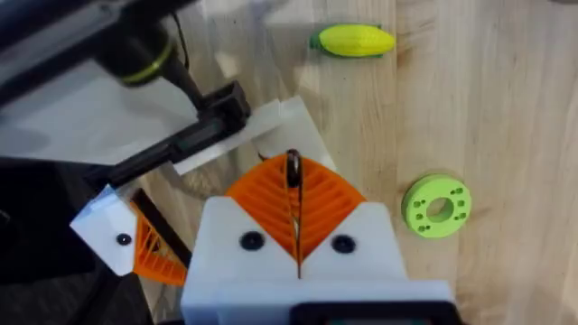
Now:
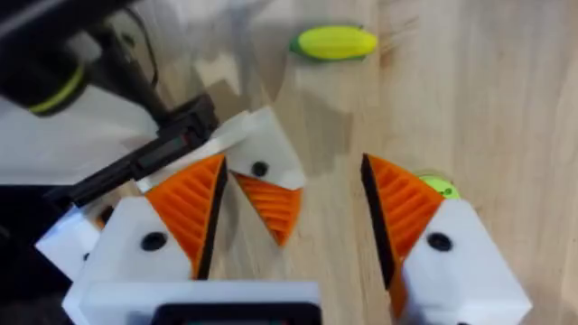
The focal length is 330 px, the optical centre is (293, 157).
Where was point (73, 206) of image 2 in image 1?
[106, 186]
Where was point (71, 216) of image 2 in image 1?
[105, 196]
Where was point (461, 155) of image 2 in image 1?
[472, 156]
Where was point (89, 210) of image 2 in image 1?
[124, 192]
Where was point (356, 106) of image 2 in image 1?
[371, 104]
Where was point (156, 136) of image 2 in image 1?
[196, 120]
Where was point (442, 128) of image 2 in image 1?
[454, 128]
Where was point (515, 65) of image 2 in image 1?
[528, 69]
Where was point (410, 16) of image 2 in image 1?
[428, 17]
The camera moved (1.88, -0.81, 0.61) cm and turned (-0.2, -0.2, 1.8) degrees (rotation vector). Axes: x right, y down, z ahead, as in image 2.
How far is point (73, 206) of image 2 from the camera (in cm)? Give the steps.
In image 1: (106, 186)
Lens distortion: small
With the camera's turn undone = (106, 186) rotated by (0.2, 0.2, -1.8) degrees = (109, 191)
Disparity in x = 109 − 73 = 36 px
Pixels from centre = 109 − 293 = -184 px
Depth = (focal length × move right − pixels from centre × move ahead) / disparity = (330 × 1.88 − (-184) × 0.61) / 36 = (620.4 − (-112.24)) / 36 = 732.64 / 36 = 20.4 cm
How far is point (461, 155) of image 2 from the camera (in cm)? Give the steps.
In image 1: (472, 156)
Lens distortion: small
With the camera's turn undone = (472, 156) rotated by (0.2, 0.2, -1.8) degrees = (473, 149)
Disparity in x = 473 − 461 = 12 px
Pixels from centre = 473 − 293 = 180 px
Depth = (focal length × move right − pixels from centre × move ahead) / disparity = (330 × 1.88 − 180 × 0.61) / 12 = (620.4 − 109.8) / 12 = 510.6 / 12 = 42.6 cm
